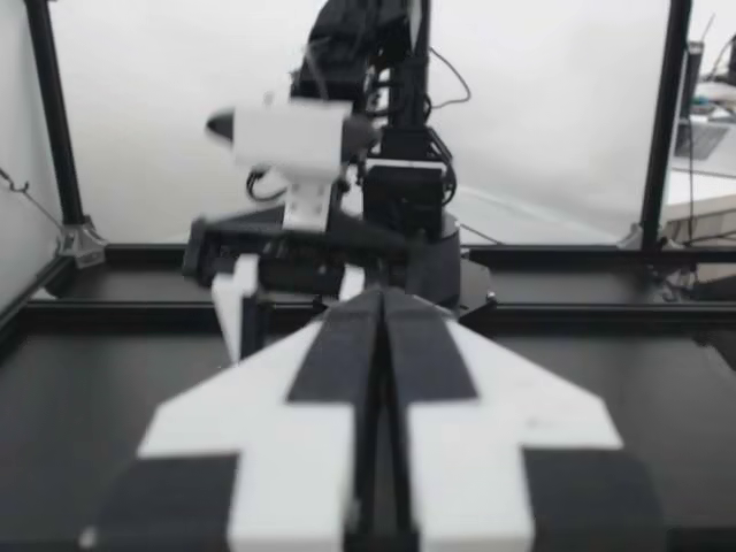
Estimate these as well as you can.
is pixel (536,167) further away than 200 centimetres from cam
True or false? false
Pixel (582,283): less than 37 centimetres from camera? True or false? false
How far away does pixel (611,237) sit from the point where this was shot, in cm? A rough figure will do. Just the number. 96
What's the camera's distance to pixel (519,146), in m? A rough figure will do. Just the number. 0.96
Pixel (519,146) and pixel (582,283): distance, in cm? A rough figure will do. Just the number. 21
